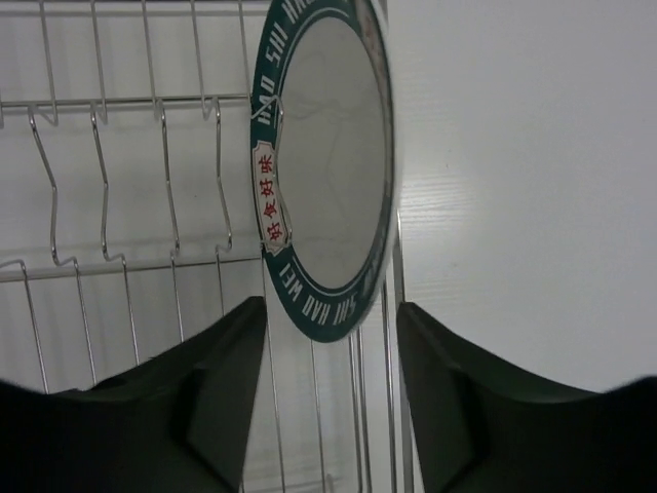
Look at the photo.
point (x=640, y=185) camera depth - 35 centimeters
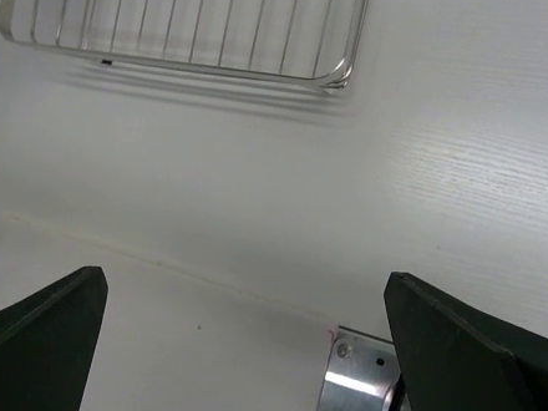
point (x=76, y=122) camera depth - 51 centimeters
